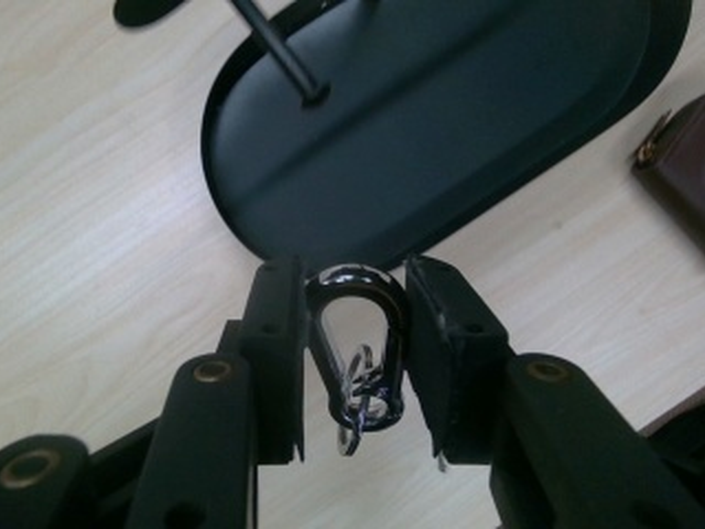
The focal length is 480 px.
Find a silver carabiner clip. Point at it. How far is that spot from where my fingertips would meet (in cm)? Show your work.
Where the fingertips would meet: pixel (349, 296), depth ≈ 11.4 cm
Silver carabiner clip: pixel (364, 389), depth ≈ 11.0 cm
Ahead = object depth − fingertip depth = 11.0 − 11.4 = -0.4 cm
Right of the fingertips ≈ 0.3 cm
Down from the fingertips ≈ 2.1 cm
Total distance = √(ahead² + right² + down²) = √((-0.4)² + 0.3² + 2.1²) = 2.2 cm
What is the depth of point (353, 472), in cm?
31.4
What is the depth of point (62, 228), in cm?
28.7
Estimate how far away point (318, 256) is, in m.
0.30
